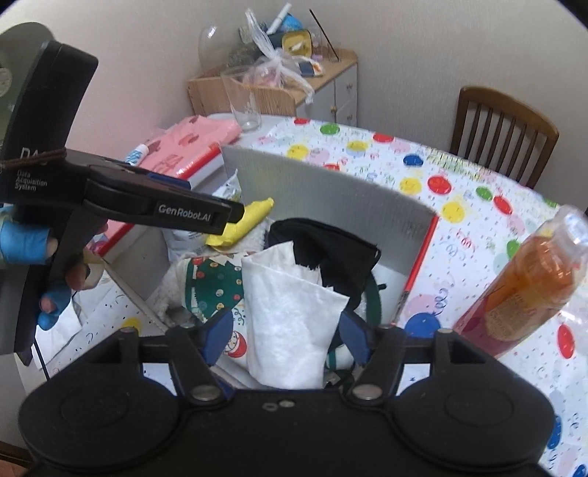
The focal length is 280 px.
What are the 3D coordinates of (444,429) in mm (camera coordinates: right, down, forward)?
(34, 39, 43)

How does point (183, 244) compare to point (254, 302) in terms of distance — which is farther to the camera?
point (183, 244)

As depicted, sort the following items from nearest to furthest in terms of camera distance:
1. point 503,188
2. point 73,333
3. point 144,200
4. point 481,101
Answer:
point 144,200 → point 73,333 → point 503,188 → point 481,101

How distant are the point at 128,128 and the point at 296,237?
23.35 inches

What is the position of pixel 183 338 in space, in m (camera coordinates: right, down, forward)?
(-0.038, 0.032, 0.089)

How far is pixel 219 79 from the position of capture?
0.59 m

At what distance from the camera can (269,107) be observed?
0.59 m

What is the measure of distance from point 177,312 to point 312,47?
3.223 feet

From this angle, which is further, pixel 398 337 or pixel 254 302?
pixel 254 302

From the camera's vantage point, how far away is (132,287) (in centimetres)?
28.4

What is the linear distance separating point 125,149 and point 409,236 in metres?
0.66

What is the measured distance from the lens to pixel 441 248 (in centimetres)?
32.0

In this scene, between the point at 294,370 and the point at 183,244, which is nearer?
the point at 294,370

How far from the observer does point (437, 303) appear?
0.902 feet

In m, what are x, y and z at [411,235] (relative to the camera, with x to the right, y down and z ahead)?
(0.123, -0.015, 0.257)

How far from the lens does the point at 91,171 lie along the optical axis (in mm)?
98

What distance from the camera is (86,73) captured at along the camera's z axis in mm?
78

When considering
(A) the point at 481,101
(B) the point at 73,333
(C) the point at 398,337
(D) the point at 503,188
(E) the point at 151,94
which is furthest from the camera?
(A) the point at 481,101

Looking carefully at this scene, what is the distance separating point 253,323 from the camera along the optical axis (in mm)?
205

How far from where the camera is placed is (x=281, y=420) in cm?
5.3

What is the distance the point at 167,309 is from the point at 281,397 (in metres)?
0.21

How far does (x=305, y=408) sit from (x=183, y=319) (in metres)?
0.21

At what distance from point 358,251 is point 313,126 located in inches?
15.37
